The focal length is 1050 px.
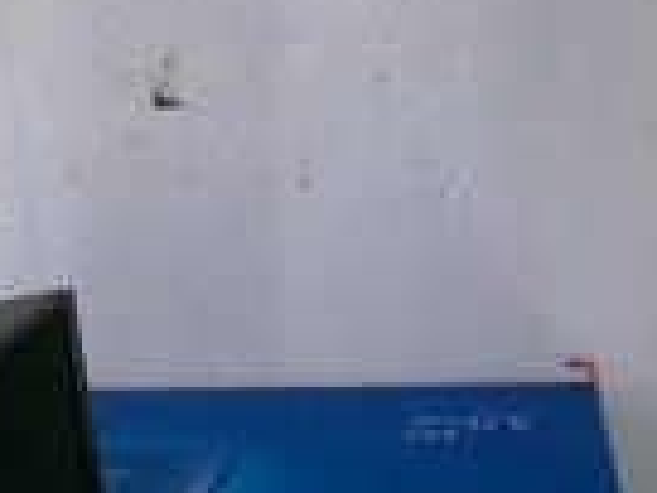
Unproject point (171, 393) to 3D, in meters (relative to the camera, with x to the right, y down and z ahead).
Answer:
(-0.043, 0.042, 0.307)

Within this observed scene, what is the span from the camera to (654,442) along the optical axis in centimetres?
29.3

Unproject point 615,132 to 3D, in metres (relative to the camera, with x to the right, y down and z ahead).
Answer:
(0.077, -0.030, 0.274)

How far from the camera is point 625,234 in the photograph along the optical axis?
28.0 centimetres

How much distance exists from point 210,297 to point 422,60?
89 mm

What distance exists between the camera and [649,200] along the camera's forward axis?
27.7cm

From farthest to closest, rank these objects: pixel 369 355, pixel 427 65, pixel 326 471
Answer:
pixel 369 355 → pixel 427 65 → pixel 326 471

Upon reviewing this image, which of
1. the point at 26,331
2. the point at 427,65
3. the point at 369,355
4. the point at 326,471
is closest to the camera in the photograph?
the point at 26,331

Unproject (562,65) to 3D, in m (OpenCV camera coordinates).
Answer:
(0.062, -0.047, 0.272)

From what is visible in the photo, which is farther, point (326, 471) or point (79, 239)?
point (79, 239)

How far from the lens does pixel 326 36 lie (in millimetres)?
280

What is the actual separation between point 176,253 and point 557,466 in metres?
0.123

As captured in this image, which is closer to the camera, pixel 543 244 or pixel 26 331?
pixel 26 331

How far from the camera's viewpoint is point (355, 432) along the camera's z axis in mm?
268

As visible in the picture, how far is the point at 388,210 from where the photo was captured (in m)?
0.289

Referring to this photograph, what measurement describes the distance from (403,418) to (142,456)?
66mm

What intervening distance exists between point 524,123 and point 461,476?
0.096 metres

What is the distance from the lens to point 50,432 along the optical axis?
3.76 inches

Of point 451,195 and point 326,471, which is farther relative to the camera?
point 451,195

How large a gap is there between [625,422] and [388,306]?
7.6 cm

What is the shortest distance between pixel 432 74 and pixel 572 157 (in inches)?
1.70

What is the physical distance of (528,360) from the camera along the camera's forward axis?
11.54 inches

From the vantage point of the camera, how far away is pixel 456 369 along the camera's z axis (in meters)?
0.297
